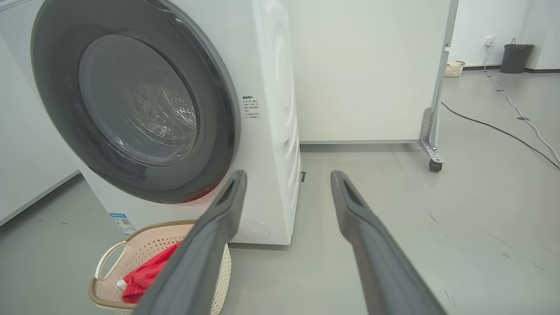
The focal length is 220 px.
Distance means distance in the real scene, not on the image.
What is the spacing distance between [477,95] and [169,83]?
1968 millimetres

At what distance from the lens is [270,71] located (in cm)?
38.6

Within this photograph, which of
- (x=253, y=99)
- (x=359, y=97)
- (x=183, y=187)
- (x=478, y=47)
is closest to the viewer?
(x=253, y=99)

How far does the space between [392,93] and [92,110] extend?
0.962 m

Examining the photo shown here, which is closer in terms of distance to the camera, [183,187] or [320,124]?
[183,187]

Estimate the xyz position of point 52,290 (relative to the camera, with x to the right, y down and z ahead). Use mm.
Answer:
(-615, 371, 553)

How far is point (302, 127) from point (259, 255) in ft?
1.969

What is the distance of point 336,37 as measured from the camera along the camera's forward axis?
78.7cm

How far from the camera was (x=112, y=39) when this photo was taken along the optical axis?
0.376 m

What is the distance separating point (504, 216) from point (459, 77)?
1.986 meters

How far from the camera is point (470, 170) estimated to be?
0.768 metres

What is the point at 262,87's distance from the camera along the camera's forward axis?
370mm

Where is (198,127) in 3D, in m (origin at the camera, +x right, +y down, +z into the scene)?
(-0.151, -0.057, 0.417)

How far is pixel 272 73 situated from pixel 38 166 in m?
1.063

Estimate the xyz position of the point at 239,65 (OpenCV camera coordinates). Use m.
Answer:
(-0.062, -0.151, 0.356)

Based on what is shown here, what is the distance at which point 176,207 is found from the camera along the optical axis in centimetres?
55.2

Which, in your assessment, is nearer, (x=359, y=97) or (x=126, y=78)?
(x=126, y=78)

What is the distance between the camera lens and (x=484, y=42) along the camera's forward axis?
6.432 feet

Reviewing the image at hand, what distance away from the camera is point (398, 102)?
2.818ft

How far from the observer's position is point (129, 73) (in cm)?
43.5

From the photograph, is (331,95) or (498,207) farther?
(331,95)

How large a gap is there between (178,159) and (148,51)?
226 millimetres

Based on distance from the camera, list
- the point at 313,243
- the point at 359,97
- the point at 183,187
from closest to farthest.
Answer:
the point at 183,187 → the point at 313,243 → the point at 359,97
